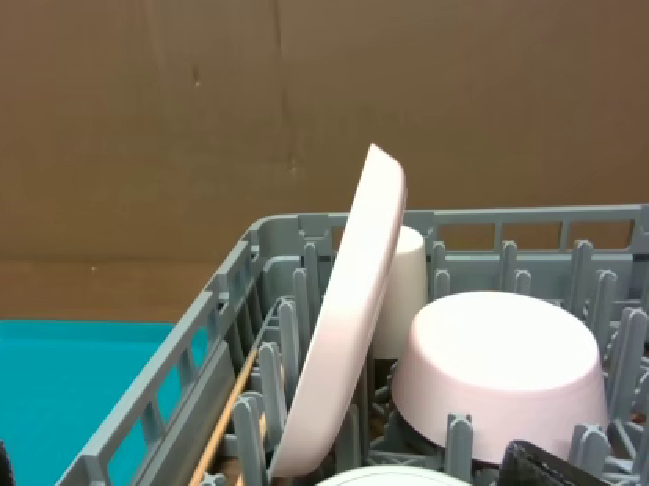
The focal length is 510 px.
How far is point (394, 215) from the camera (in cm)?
22.7
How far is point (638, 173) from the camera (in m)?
0.498
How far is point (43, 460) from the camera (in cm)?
36.6
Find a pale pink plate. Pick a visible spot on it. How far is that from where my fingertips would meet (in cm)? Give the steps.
Where the fingertips would meet: pixel (251, 466), depth ≈ 9.5 cm
Pale pink plate: pixel (348, 312), depth ≈ 21.1 cm
Ahead = object depth - fingertip depth = 21.1 - 9.5 = 11.6 cm
Right of the fingertips ≈ 4.0 cm
Down from the fingertips ≈ -2.1 cm
Total distance = √(ahead² + right² + down²) = √(11.6² + 4.0² + (-2.1)²) = 12.4 cm
